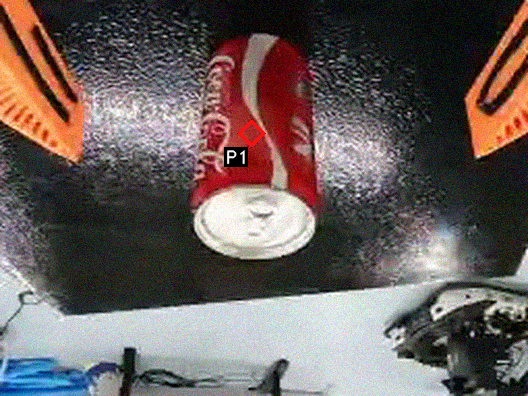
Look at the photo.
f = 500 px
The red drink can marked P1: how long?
Estimated 0.111 metres.
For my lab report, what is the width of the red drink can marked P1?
roughly 0.050 metres
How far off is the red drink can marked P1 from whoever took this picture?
About 0.211 metres.
